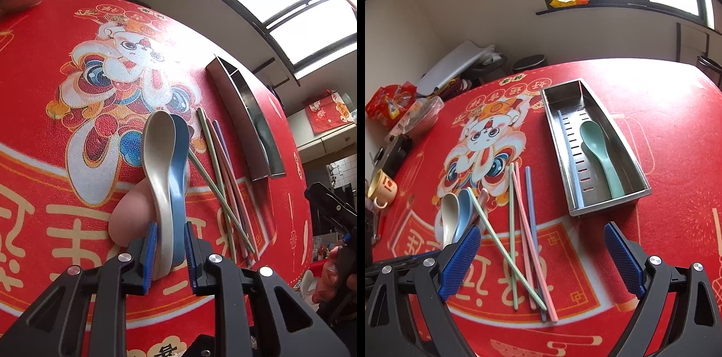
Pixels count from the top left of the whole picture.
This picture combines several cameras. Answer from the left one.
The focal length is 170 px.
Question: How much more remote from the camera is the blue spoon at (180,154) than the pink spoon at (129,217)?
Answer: ~3.7 cm

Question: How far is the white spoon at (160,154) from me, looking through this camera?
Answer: ~13.6 cm

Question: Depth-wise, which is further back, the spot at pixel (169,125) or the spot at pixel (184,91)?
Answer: the spot at pixel (184,91)

